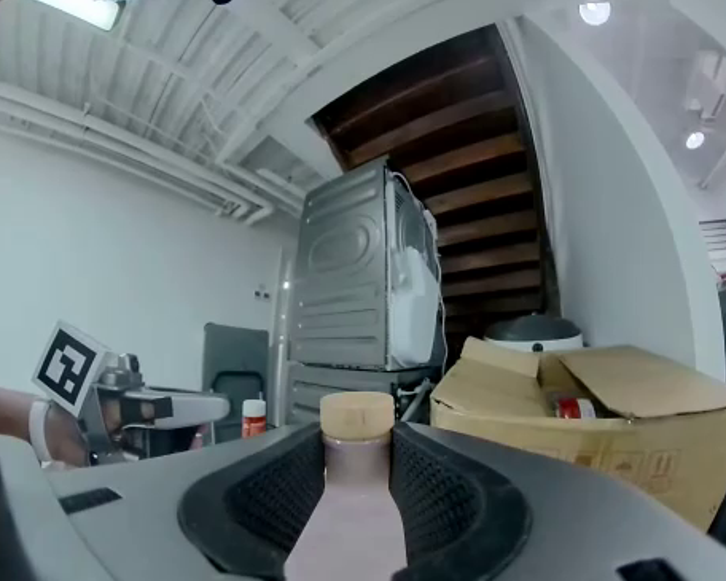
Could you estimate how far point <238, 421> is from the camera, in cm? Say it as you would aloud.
one hundred seventy-eight centimetres
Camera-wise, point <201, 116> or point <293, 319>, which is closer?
point <293, 319>
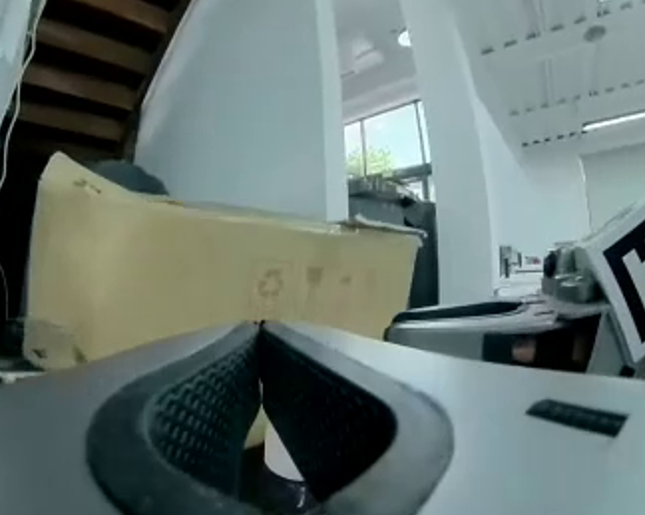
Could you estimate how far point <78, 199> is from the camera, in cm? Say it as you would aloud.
twenty centimetres
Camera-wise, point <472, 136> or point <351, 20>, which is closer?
point <472, 136>
